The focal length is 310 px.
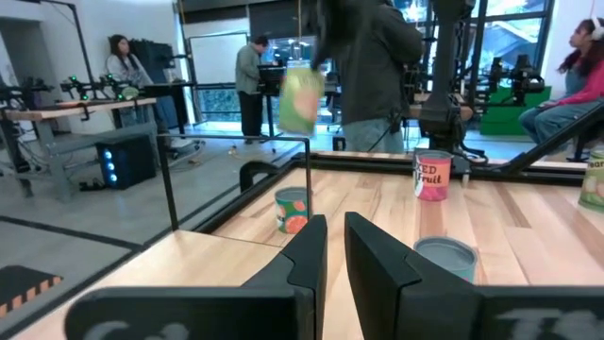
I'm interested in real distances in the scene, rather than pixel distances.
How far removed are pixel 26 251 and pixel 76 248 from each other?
35.6cm

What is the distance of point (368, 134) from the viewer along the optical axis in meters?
1.148

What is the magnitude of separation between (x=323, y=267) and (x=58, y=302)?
2157mm

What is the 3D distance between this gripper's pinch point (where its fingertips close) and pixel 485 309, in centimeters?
7.5

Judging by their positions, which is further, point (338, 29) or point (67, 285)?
point (67, 285)

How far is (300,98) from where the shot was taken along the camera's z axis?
430mm

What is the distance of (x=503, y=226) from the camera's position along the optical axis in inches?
18.98

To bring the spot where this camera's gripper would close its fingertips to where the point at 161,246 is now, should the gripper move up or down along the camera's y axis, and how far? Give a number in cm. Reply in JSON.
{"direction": "down", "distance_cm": 7.3}

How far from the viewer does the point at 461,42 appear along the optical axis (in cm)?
62.6

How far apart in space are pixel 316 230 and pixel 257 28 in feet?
16.626

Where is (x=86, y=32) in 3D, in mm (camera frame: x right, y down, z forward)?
(-2803, -1808, 3877)

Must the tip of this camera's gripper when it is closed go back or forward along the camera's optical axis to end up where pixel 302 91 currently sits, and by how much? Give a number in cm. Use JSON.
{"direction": "forward", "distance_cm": 32.1}

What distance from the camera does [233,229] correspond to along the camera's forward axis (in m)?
0.508

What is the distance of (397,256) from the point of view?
72mm

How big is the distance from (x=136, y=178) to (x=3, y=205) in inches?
46.42

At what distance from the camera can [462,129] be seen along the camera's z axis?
66.0cm

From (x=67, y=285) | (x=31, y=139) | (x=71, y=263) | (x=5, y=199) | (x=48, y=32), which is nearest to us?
(x=67, y=285)

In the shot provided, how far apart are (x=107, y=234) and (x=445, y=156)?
100.77 inches

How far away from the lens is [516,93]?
75.90 inches

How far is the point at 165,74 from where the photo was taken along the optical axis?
4.626 metres

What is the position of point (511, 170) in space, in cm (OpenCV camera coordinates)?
(45.7, -0.7, 67.2)

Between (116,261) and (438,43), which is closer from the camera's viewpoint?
(438,43)

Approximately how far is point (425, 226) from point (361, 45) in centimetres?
78.6

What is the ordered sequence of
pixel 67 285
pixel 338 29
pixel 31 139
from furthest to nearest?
pixel 31 139 > pixel 67 285 > pixel 338 29

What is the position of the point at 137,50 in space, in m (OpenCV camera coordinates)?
(-2.359, -1.731, 4.263)

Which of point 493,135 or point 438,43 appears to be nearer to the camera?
point 438,43

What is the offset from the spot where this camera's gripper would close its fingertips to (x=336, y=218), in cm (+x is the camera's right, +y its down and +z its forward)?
(4.5, 5.9, 42.5)
